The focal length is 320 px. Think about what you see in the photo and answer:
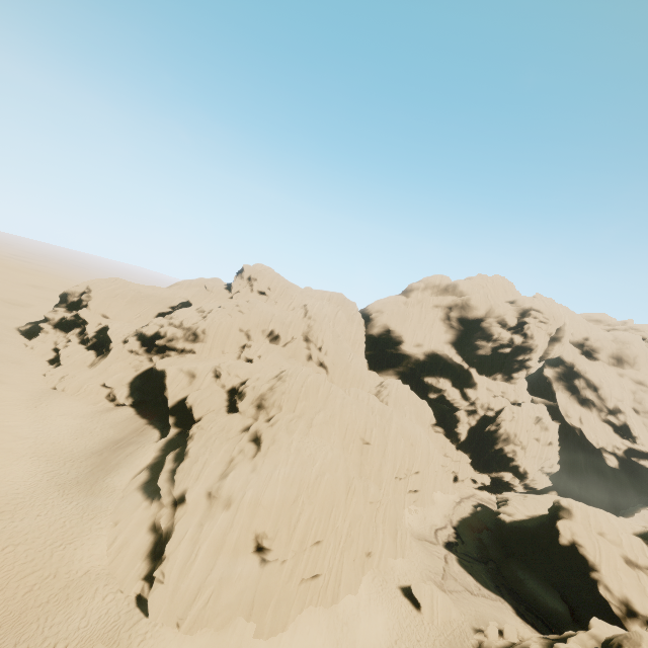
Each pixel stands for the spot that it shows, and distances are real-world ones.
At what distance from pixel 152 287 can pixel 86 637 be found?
2683 inches

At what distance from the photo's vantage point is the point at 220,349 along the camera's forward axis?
4991cm

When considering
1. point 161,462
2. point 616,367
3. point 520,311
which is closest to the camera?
point 161,462

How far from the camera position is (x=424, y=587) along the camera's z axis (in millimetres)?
30672

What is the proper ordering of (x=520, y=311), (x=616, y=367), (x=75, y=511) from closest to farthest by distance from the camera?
1. (x=75, y=511)
2. (x=520, y=311)
3. (x=616, y=367)

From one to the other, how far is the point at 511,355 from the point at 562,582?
123 feet

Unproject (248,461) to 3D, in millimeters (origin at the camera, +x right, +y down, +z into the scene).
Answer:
(-6271, 11406, 26938)

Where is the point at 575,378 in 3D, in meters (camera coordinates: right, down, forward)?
(58.34, 12.56, 75.12)

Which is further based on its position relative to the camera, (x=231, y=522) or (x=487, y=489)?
(x=487, y=489)

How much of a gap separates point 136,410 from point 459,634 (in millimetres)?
41647

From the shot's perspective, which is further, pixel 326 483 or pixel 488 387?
pixel 488 387

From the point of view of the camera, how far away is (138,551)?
22531 mm

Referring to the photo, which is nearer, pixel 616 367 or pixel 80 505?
pixel 80 505

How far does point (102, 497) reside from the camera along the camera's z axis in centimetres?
2625

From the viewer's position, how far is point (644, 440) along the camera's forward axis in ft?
200

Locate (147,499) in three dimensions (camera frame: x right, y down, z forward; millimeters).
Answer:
(-14408, 14326, 26422)

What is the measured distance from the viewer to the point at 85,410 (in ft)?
131

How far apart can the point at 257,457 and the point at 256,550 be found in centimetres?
641

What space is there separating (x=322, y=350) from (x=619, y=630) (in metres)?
42.0

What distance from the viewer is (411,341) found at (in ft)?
230

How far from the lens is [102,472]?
94.7ft

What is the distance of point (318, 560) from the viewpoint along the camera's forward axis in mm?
24734

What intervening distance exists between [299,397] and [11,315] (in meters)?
86.2
